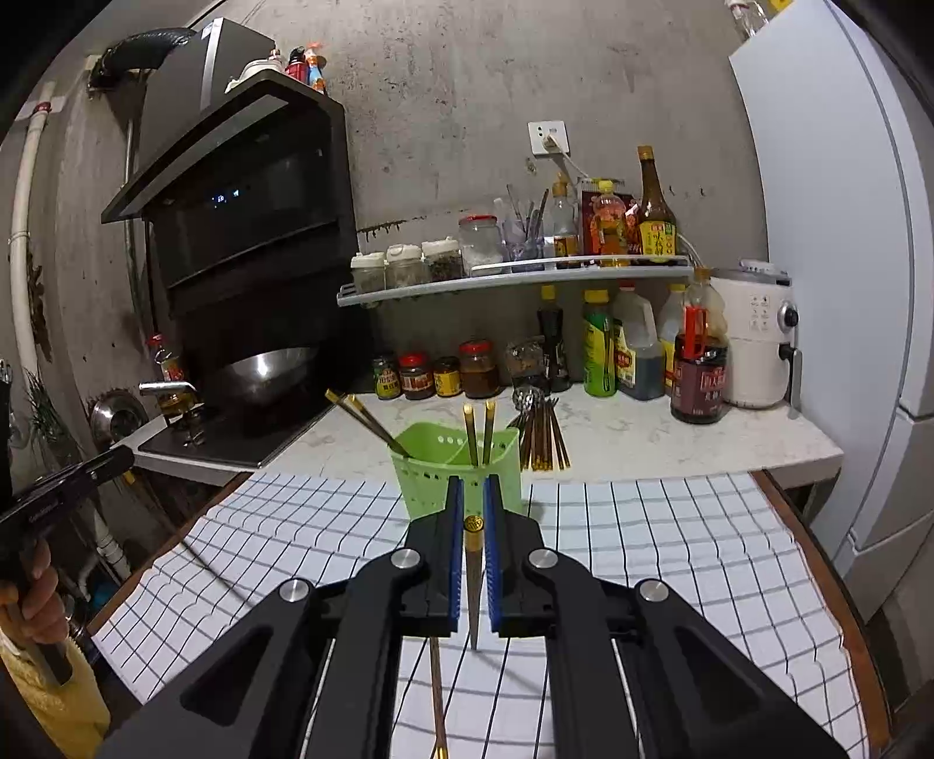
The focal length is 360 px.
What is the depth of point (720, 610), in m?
0.250
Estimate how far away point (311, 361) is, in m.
0.868
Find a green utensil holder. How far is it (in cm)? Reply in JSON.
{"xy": [439, 449], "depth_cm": 45.9}
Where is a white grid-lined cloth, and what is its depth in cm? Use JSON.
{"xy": [711, 536], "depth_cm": 34.8}
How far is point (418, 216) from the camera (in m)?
0.803
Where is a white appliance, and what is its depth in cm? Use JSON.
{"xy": [760, 312], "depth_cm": 52.2}
